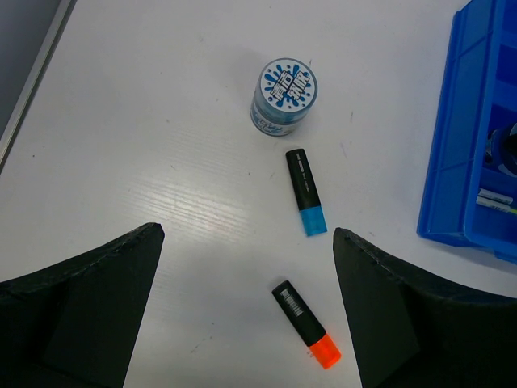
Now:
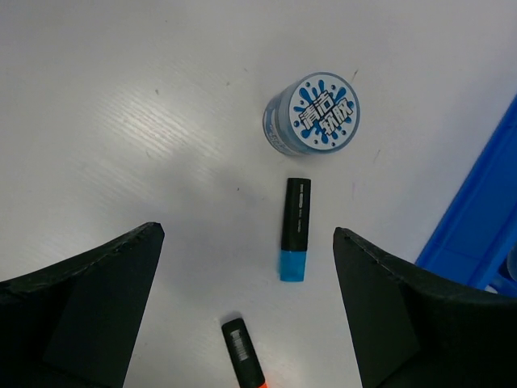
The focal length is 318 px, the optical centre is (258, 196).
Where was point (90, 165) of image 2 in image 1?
[133, 186]
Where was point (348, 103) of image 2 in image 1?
[303, 73]
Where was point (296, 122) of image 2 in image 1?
[270, 98]
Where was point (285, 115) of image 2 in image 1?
[260, 96]
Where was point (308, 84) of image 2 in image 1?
[269, 70]
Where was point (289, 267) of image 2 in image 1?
[310, 222]
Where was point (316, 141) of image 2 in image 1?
[289, 107]
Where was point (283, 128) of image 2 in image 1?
[263, 106]
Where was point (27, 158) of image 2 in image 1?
[89, 194]
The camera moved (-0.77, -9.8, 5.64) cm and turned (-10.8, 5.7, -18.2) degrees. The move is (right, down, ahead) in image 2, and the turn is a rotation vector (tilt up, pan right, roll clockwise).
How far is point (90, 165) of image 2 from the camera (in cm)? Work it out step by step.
Same point in image 1: (133, 186)
Lens distortion: small
Corrected for the turn = (133, 186) rotated by (10.8, -5.7, 18.2) degrees = (110, 76)
Parallax in y = 76 − 165 = -89 px
Pixels from centre = 76 − 196 = -120 px
Depth = (focal length × move down − pixels from centre × move ahead) ÷ parallax = (318 × (-9.8) − (-120) × 5.64) ÷ (-89) = (-3116.4 − (-676.8)) ÷ (-89) = -2439.6 ÷ (-89) = 27.4 cm
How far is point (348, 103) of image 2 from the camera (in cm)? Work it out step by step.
Same point in image 1: (303, 73)
Lens distortion: small
Corrected for the turn = (303, 73) rotated by (10.8, -5.7, 18.2) degrees = (323, 19)
Parallax in y = 19 − 103 = -84 px
Pixels from centre = 19 − 196 = -177 px
Depth = (focal length × move down − pixels from centre × move ahead) ÷ parallax = (318 × (-9.8) − (-177) × 5.64) ÷ (-84) = (-3116.4 − (-998.28)) ÷ (-84) = -2118.12 ÷ (-84) = 25.2 cm
